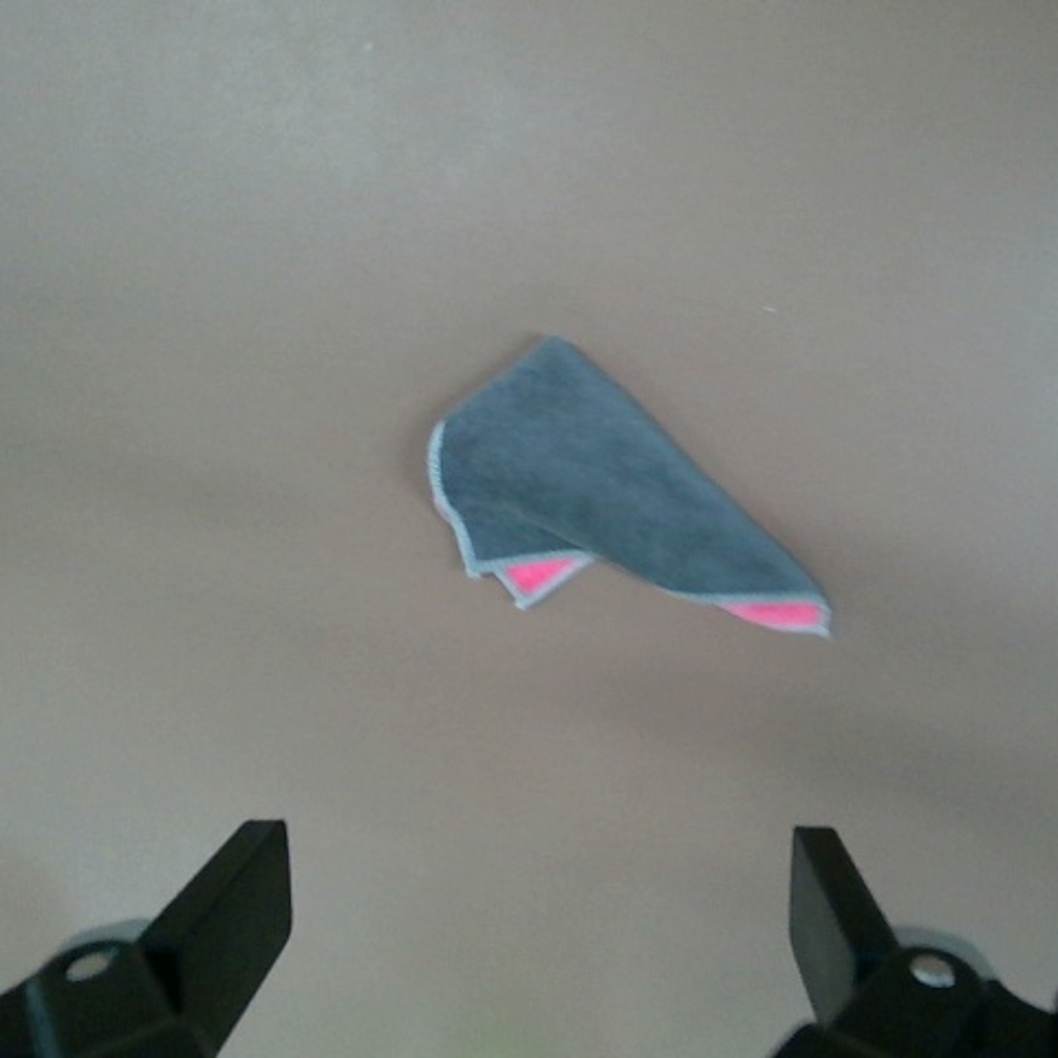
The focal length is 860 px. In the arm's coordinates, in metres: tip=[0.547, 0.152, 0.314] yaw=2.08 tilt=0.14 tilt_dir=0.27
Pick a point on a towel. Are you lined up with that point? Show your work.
Towel: pixel (552, 474)
Spot straight below the gripper: (597, 501)
Error right in the image ≈ -0.025 m
Error up in the image ≈ 0.015 m
Image right, in the arm's axes = (cos(yaw), sin(yaw)) = (cos(2.08), sin(2.08)) = (-0.487, 0.873)
Image up, in the arm's axes = (-sin(yaw), cos(yaw)) = (-0.873, -0.487)
Move = error right · image right + error up · image up = -0.025 · (-0.487, 0.873) + 0.015 · (-0.873, -0.487) = (-0.001, -0.029) m
Goal = tip + move = (0.547, 0.152) + (-0.001, -0.029) = (0.546, 0.123) m
Length of the move = √((-0.001)² + (-0.029)²) = 0.029 m
Lined up (within 0.02 m)? 0.029 ≥ 0.02, so no
